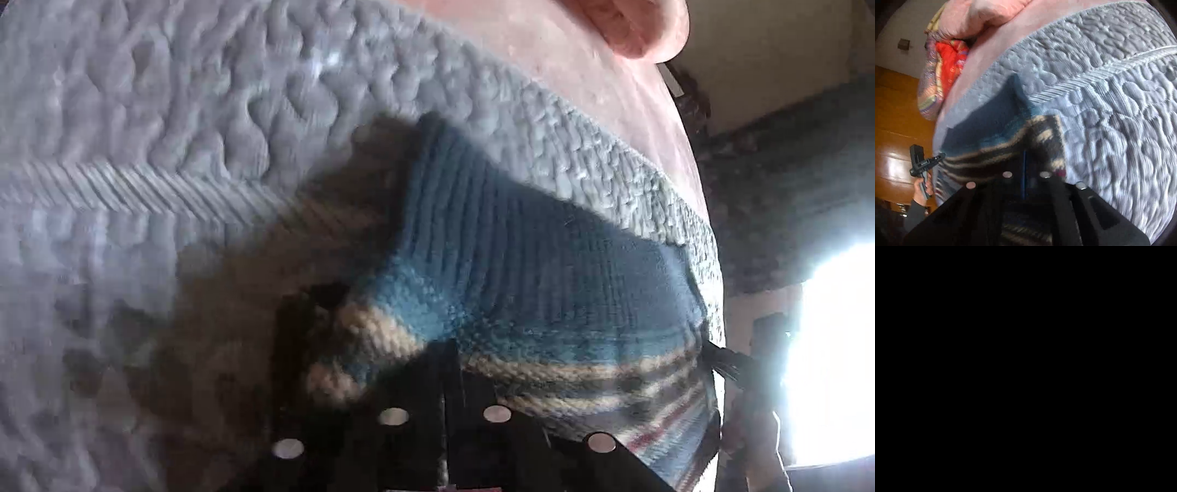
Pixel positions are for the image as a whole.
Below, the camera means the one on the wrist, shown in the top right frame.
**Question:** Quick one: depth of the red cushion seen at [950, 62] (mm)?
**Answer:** About 544 millimeters.

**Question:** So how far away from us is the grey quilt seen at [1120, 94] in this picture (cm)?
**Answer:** About 11.4 centimeters.

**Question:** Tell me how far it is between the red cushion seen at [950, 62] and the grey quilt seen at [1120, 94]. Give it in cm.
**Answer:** About 82.9 centimeters.

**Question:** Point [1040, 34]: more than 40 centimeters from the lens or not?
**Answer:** Nope.

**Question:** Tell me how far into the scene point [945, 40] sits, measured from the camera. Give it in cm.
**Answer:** About 47.7 centimeters.

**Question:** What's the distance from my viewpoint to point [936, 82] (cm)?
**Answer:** About 51.2 centimeters.

